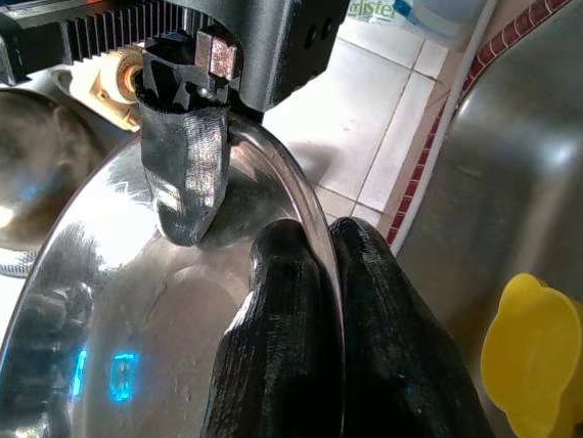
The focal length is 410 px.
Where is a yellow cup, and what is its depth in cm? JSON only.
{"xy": [546, 367], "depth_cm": 32.4}
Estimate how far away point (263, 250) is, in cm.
9.2
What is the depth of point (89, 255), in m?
0.19
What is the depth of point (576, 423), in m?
0.29
